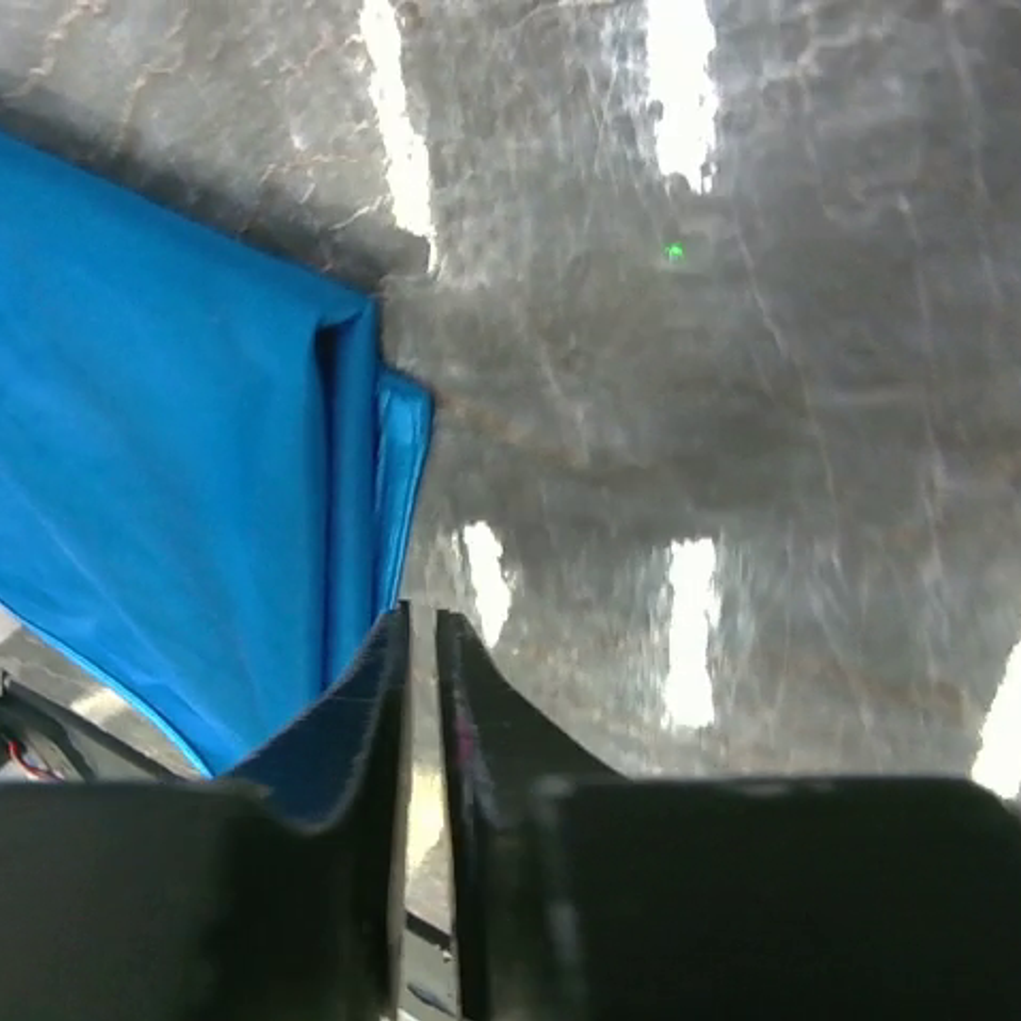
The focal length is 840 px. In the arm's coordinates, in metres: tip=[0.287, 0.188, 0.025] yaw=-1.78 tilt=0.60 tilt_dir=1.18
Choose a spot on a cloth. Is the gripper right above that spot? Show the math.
Cloth: at (143, 425)
Where the gripper would land: (469, 577)
Error right in the picture ~ -0.076 m
Error up in the picture ~ 0.008 m
Picture right, in the arm's axes = (cos(yaw), sin(yaw)) = (cos(-1.78), sin(-1.78)) = (-0.208, -0.978)
Picture up, in the arm's axes = (-sin(yaw), cos(yaw)) = (0.978, -0.208)
Move = error right * picture right + error up * picture up = -0.076 * (-0.208, -0.978) + 0.008 * (0.978, -0.208) = (0.024, 0.073) m
New position = tip + move = (0.287, 0.188) + (0.024, 0.073) = (0.311, 0.261) m
Length of the move = sqrt(0.024**2 + 0.073**2) = 0.077 m
Lined up (within 0.02 m)? 0.077 >= 0.02, so no
